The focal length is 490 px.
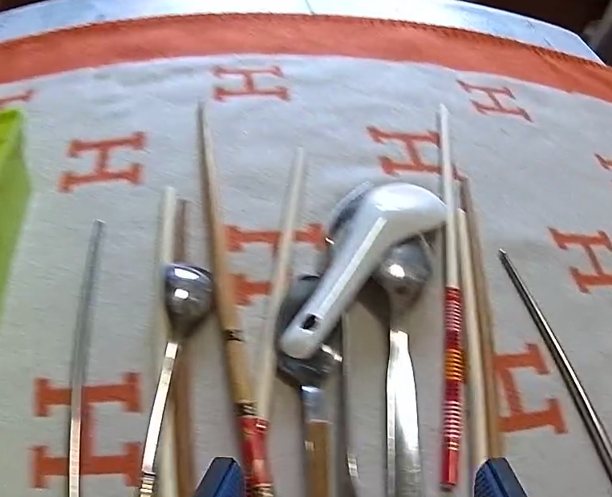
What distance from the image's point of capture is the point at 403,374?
0.618ft

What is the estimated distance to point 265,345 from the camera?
0.639ft

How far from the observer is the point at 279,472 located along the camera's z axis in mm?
164

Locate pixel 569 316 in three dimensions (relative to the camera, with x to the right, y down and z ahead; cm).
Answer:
(13.3, 3.0, 22.2)

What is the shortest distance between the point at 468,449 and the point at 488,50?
1.172 ft

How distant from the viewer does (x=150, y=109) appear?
290 millimetres

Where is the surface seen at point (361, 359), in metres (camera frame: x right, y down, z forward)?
(0.022, 0.045, 0.196)

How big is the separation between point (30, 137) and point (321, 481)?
0.856ft

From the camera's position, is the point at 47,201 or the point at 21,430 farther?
the point at 47,201

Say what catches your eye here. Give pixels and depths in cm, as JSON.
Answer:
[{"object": "white spoon", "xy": [357, 267], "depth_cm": 20.1}]

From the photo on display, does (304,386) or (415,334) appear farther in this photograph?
(415,334)

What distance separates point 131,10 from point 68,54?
89 millimetres

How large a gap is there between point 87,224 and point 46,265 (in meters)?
0.030

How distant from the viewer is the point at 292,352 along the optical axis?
0.602ft

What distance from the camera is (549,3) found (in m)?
0.894

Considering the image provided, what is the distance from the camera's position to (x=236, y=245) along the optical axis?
0.748 feet

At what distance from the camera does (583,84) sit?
0.395 metres

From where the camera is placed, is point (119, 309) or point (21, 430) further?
point (119, 309)
